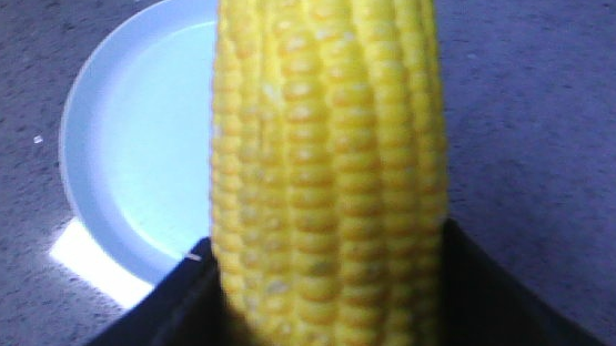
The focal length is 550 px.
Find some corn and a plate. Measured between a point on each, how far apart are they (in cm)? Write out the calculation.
Corn: at (330, 177), depth ≈ 8.6 cm
Plate: at (134, 128), depth ≈ 33.3 cm
Gap in the image plane ≈ 11.5 cm
Depth gap = 33.3 - 8.6 = 24.7 cm
Distance = √(gap in the image plane² + depth gap²) = √(11.5² + 24.7²) = 27.2 cm
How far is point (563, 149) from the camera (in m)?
0.331
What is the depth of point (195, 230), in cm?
31.6
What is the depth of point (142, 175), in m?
0.325
